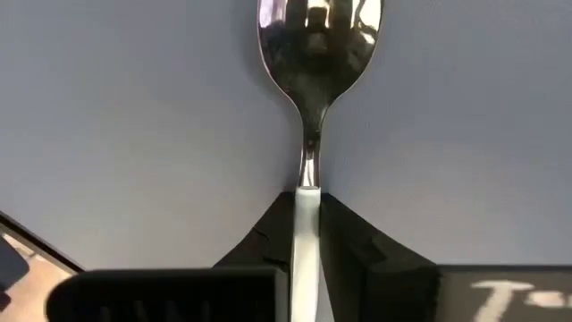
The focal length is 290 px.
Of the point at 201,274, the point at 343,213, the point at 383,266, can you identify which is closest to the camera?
the point at 201,274

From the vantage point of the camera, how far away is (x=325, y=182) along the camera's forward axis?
0.098m

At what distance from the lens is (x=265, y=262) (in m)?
0.060

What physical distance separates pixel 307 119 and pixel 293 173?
0.066 ft

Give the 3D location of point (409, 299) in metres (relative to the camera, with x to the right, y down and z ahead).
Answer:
(0.018, 0.020, 0.042)

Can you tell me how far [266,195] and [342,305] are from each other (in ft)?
0.139

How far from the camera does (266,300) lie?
37 millimetres

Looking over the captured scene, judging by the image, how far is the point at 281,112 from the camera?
0.088 m

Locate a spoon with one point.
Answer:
(308, 134)

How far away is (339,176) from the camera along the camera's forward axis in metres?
0.096

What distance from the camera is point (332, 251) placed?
0.081 m

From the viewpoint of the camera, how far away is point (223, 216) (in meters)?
0.107

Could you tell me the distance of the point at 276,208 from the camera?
0.296 ft

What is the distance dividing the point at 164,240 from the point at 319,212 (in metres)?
0.064

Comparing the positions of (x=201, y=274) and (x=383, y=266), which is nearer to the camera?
(x=201, y=274)

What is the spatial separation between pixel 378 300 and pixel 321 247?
1.59 inches

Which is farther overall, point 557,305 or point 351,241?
point 351,241

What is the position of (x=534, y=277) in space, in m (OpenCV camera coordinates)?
(0.031, 0.014, 0.035)
